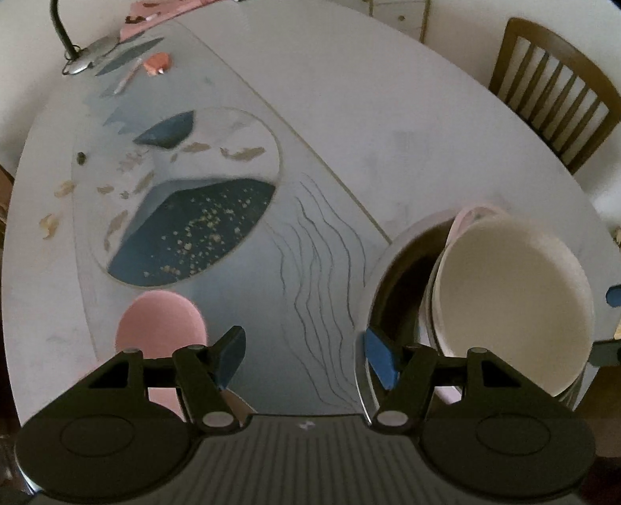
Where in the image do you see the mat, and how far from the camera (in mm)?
[301,242], 255 mm

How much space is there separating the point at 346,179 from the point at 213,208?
13.2cm

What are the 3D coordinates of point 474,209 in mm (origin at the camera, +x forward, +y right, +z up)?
(182, 114, 31)

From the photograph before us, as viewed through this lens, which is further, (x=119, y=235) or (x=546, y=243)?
(x=119, y=235)

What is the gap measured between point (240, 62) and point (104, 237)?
1.089 feet

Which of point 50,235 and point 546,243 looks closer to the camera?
point 546,243

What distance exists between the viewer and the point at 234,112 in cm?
33.8

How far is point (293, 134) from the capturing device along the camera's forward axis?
0.311m

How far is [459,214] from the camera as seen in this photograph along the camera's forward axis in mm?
177

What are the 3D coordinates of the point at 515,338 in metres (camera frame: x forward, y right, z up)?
(0.141, 0.123, -0.050)

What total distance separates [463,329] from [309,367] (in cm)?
11.7

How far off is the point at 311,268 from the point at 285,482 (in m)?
0.206

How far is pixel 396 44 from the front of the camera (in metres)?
0.399

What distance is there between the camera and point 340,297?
0.765 ft

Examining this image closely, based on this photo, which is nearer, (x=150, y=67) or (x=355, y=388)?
(x=355, y=388)

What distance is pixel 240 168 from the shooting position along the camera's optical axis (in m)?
0.296

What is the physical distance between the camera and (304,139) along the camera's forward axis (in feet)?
1.004

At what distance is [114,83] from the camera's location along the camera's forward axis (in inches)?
17.17
